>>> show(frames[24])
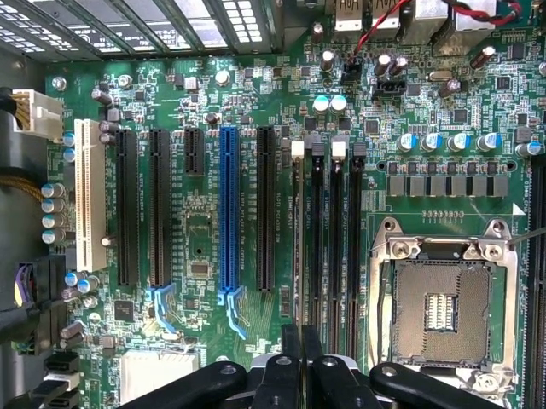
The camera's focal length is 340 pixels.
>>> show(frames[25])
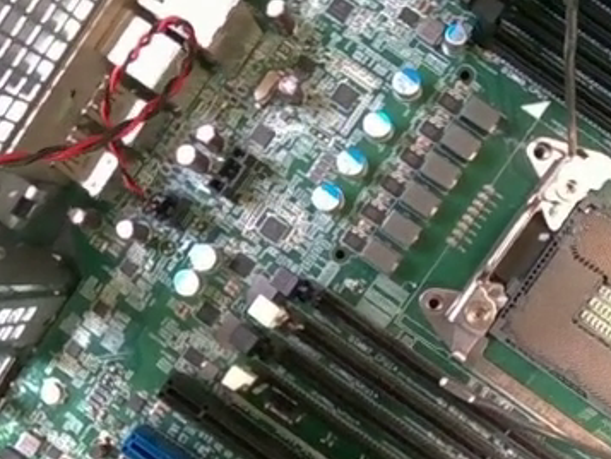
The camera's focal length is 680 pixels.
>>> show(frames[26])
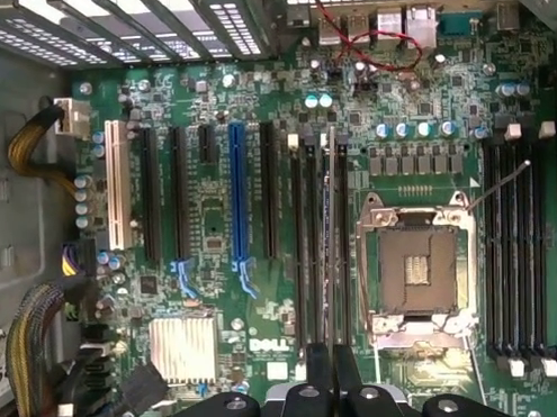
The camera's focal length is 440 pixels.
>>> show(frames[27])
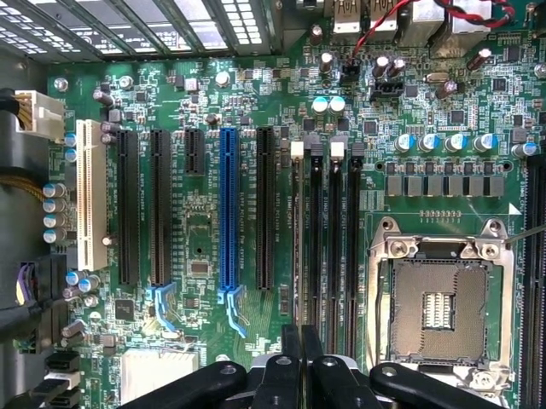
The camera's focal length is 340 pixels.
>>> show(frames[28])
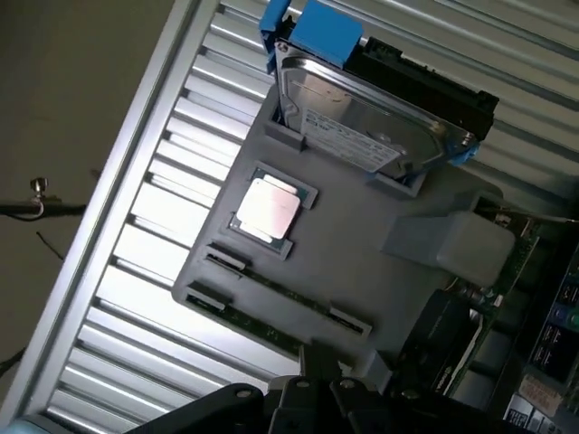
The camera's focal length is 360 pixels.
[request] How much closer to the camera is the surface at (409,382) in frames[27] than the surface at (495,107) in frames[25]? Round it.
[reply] 12 centimeters
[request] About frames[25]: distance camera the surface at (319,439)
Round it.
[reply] 20 centimeters
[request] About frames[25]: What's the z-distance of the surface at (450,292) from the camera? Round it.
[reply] 20 centimeters
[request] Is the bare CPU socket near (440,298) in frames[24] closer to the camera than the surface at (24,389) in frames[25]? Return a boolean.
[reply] true
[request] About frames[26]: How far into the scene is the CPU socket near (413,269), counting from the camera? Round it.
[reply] 29 centimeters
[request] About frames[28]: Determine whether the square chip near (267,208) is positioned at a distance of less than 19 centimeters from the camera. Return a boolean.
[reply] false
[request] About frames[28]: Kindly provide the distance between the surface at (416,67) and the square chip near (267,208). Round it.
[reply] 16 centimeters
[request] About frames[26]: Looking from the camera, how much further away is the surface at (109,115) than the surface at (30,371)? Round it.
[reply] 7 centimeters
